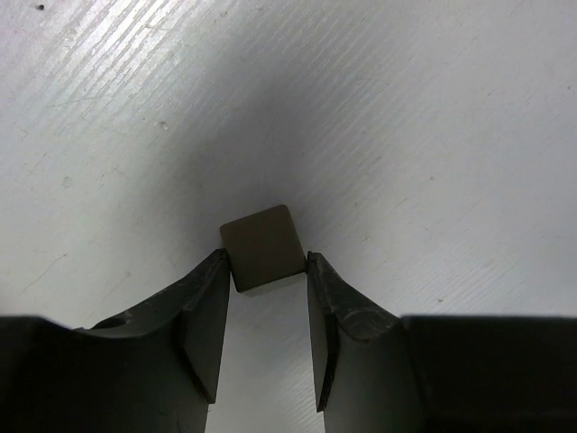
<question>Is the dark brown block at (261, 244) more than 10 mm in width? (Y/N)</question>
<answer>Y.</answer>
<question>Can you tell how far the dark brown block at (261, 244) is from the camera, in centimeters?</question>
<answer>14.1 cm.</answer>
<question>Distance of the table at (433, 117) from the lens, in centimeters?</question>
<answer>13.9 cm.</answer>
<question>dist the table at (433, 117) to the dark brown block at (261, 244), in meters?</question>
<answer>0.084 m.</answer>
